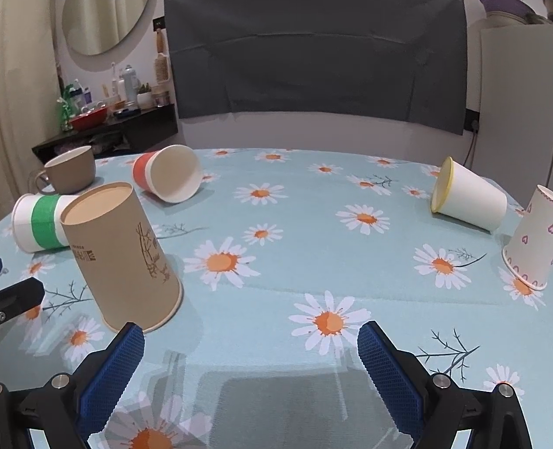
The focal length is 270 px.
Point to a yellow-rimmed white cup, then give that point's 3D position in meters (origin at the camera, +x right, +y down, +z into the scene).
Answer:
(469, 200), at (0.224, -0.034, 0.251)

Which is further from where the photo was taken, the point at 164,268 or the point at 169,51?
the point at 169,51

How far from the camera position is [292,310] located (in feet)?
0.583

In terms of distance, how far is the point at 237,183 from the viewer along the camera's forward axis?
1.206 feet

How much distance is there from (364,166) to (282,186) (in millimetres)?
170

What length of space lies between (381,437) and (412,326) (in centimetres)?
8.3

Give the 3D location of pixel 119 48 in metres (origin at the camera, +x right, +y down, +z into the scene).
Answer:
(-0.665, -0.824, 0.864)

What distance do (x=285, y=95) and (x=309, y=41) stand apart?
23.6 cm

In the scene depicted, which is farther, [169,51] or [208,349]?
[169,51]

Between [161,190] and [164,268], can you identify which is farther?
[161,190]

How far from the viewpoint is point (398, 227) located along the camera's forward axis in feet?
0.887

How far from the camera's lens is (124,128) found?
758 millimetres

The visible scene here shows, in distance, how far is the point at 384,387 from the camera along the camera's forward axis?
0.258ft

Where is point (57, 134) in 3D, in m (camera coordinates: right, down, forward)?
(-1.075, -0.496, 0.961)

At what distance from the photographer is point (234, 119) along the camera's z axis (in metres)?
1.005

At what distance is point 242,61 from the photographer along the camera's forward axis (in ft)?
2.858

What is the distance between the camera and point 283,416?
113 millimetres

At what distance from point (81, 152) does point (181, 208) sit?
1.012 ft
